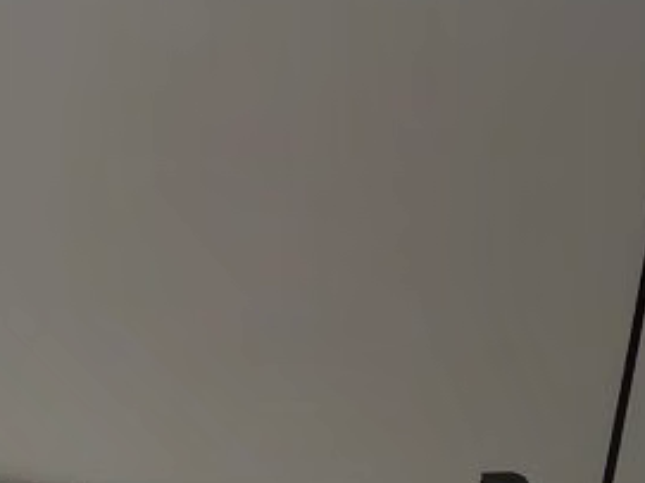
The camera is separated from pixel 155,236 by 18.3 in.
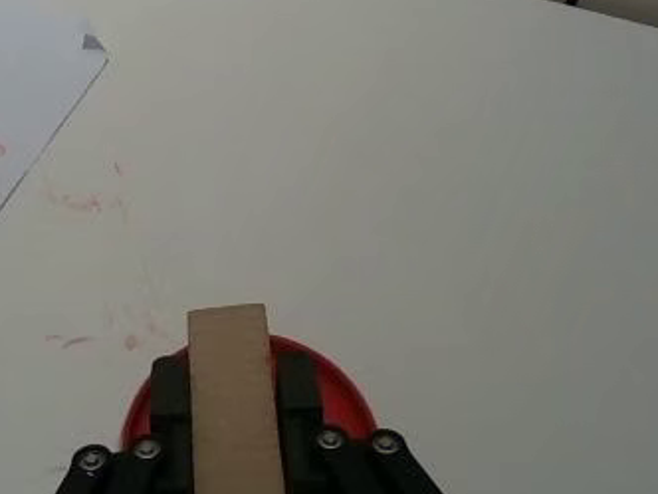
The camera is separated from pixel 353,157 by 11.1 in.
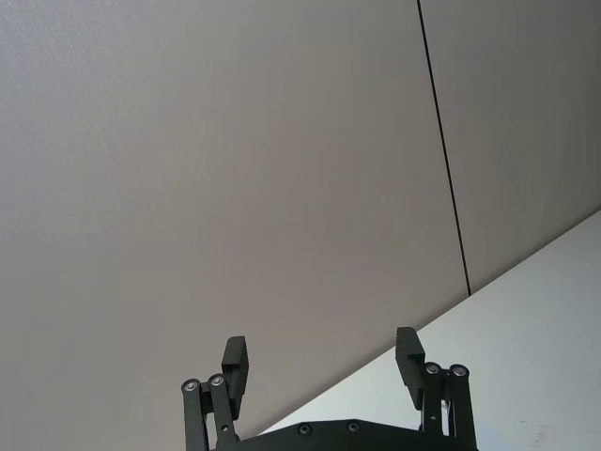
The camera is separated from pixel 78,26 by 11.3 in.
